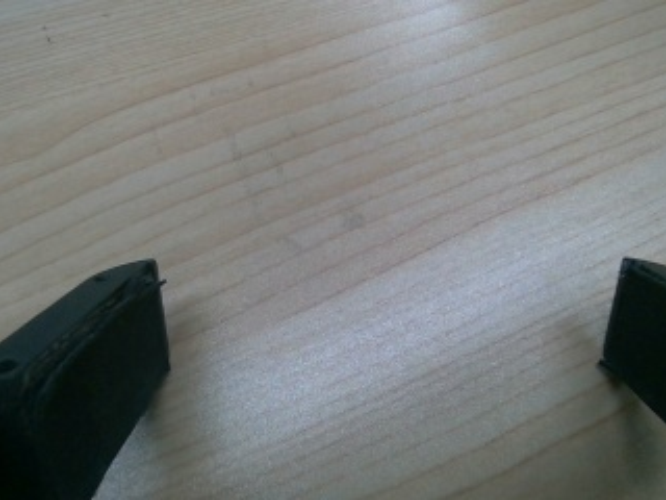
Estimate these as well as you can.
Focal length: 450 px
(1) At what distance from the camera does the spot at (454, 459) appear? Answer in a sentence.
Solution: From where the picture was taken, the spot at (454, 459) is about 0.088 m away.
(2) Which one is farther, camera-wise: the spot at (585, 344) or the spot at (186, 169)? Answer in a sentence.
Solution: Given the spot at (585, 344) and the spot at (186, 169), the farther one from the lens is the spot at (186, 169).
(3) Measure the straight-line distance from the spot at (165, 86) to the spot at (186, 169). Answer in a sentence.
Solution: In the real scene, the spot at (165, 86) and the spot at (186, 169) are separated by 0.031 m, point to point.
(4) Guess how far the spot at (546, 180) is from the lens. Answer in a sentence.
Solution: Looking through the camera, the spot at (546, 180) is about 0.116 m away.
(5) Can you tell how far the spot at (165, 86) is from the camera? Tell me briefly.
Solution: The spot at (165, 86) sits 0.131 m from the camera.
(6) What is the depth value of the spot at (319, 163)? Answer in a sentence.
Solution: From the viewpoint of this photo, the spot at (319, 163) is 0.119 m away.
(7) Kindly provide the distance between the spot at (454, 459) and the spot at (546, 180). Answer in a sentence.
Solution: The 3D distance between the spot at (454, 459) and the spot at (546, 180) comes to 0.072 m.
